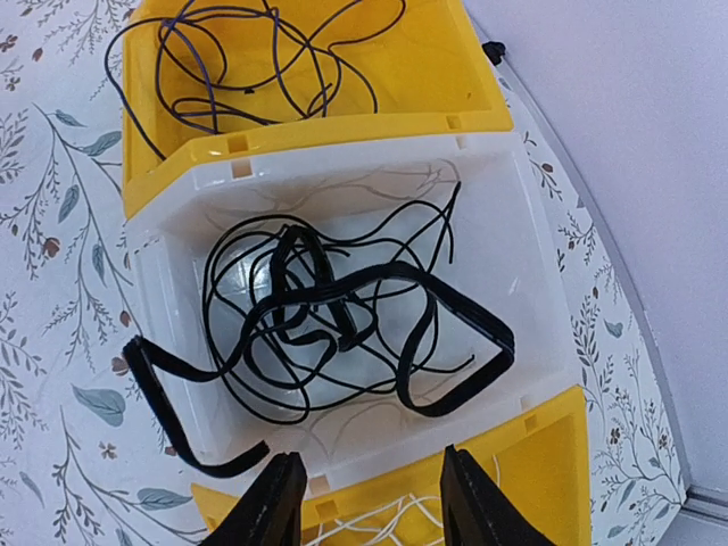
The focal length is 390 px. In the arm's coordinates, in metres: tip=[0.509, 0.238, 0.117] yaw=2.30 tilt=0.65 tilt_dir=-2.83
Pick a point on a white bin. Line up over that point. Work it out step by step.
White bin: at (395, 437)
Going straight down, the gripper lands at: (310, 400)
Error right in the image ≈ 0.020 m
Error up in the image ≈ -0.003 m
Image right, in the arm's axes = (cos(yaw), sin(yaw)) = (cos(2.30), sin(2.30)) = (-0.666, 0.746)
Image up, in the arm's axes = (-sin(yaw), cos(yaw)) = (-0.746, -0.666)
Move = error right * image right + error up * image up = 0.020 * (-0.666, 0.746) + (-0.003) * (-0.746, -0.666) = (-0.011, 0.017) m
Goal = tip + move = (0.509, 0.238) + (-0.011, 0.017) = (0.498, 0.255) m
Distance to move = sqrt((-0.011)^2 + 0.017^2) = 0.02025 m
Lined up before the move (within 0.02 m)? 0.02025 >= 0.02, so no
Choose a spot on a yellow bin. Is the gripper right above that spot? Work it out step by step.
Yellow bin: at (539, 449)
Going straight down, the gripper lands at: (310, 400)
Error right in the image ≈ 0.101 m
Error up in the image ≈ -0.028 m
Image right, in the arm's axes = (cos(yaw), sin(yaw)) = (cos(2.30), sin(2.30)) = (-0.666, 0.746)
Image up, in the arm's axes = (-sin(yaw), cos(yaw)) = (-0.746, -0.666)
Move = error right * image right + error up * image up = 0.101 * (-0.666, 0.746) + (-0.028) * (-0.746, -0.666) = (-0.046, 0.094) m
Goal = tip + move = (0.509, 0.238) + (-0.046, 0.094) = (0.463, 0.332) m
Distance to move = sqrt((-0.046)^2 + 0.094^2) = 0.105 m
Lined up (within 0.02 m)? 0.105 >= 0.02, so no
